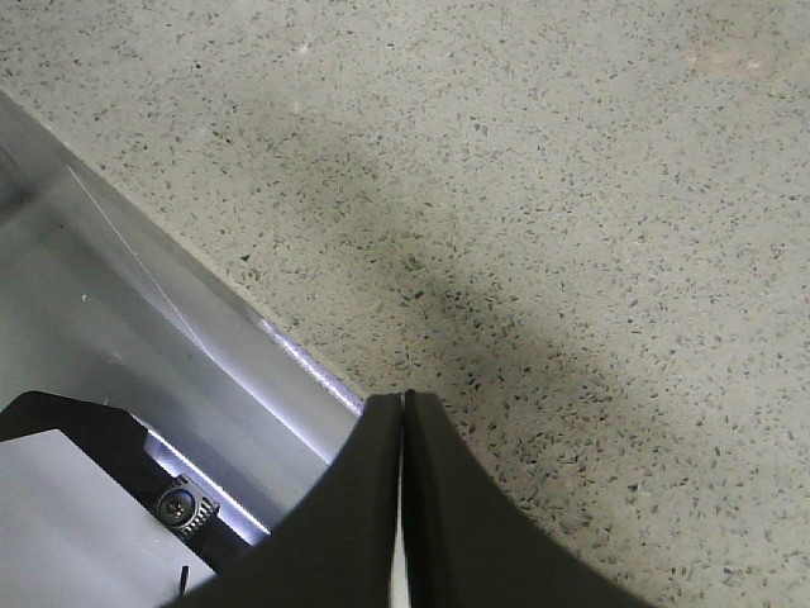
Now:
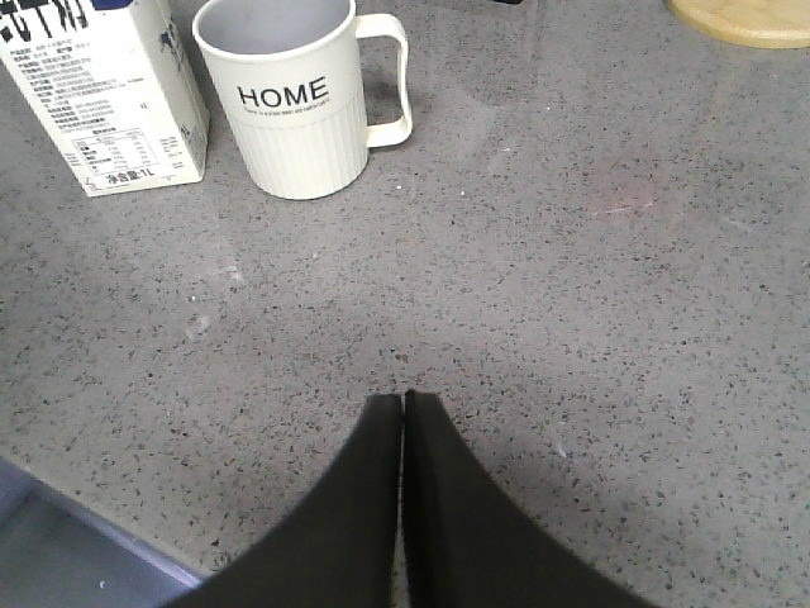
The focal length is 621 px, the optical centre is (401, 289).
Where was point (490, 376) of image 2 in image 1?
[571, 175]
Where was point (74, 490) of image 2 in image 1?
[98, 164]
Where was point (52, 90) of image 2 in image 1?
out of view
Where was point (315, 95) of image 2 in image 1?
out of view
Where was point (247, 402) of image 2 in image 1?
[301, 127]
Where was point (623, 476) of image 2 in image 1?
[681, 311]
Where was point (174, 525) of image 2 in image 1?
[203, 228]
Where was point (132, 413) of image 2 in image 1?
[172, 102]
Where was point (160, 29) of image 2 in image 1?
out of view
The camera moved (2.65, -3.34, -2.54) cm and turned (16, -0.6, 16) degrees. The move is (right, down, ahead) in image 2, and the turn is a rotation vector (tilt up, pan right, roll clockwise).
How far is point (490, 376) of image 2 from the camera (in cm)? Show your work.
Match in image 1: (571, 175)
Lens distortion: small
With the camera's turn undone = (571, 175) rotated by (-16, 0.6, -16) degrees = (561, 305)
Disparity in x = 561 - 490 = 71 px
Pixels from centre = 561 - 401 = 160 px
Depth = (focal length * move right - pixels from centre * move ahead) / disparity = (621 * 2.65 - 160 * (-2.54)) / 71 = (1645.65 - (-406.4)) / 71 = 2052.05 / 71 = 28.9 cm
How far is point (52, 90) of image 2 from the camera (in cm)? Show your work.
Match in image 1: out of view, so can't triangulate
Estimated depth ~ 32.3 cm
